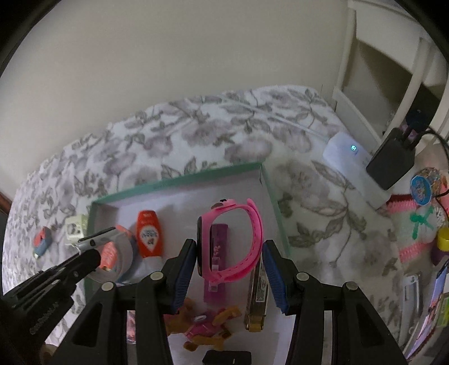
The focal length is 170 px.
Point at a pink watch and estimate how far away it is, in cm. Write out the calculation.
Position in the image: (233, 274)
Edge pixels: (230, 199), (230, 282)
Apparent size = 282 - 199 = 83 px
True size ~ 6.3 cm
Depth = focal length * true size / apparent size = 170 * 6.3 / 83 = 12.9 cm
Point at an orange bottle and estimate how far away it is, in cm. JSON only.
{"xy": [150, 242], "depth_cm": 16.3}
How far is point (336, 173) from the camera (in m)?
0.20
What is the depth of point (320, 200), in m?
0.19
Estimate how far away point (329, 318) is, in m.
0.12
